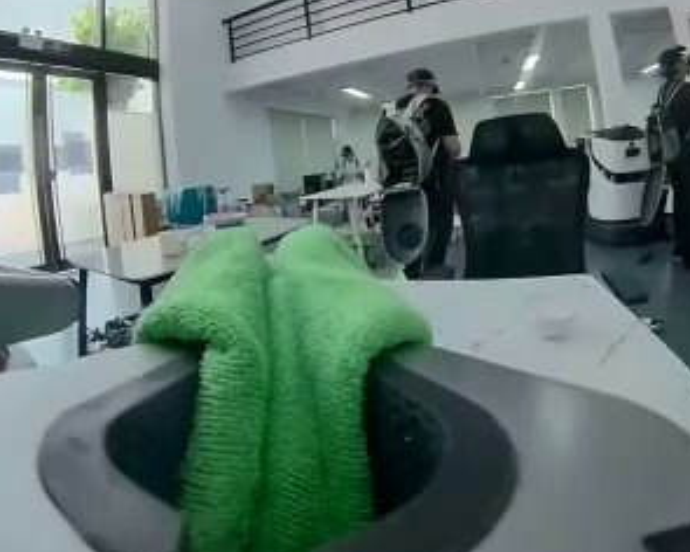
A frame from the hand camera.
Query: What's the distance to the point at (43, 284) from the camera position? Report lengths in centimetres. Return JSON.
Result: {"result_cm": 12.3}
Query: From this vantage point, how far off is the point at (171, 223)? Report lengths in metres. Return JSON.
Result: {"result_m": 3.527}
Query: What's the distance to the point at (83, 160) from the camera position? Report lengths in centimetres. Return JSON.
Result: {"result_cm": 330.9}
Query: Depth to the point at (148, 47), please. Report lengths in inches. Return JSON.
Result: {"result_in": 144.4}
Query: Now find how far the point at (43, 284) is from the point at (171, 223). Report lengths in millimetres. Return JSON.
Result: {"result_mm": 3855}
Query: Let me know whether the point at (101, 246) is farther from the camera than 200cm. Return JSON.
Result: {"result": true}
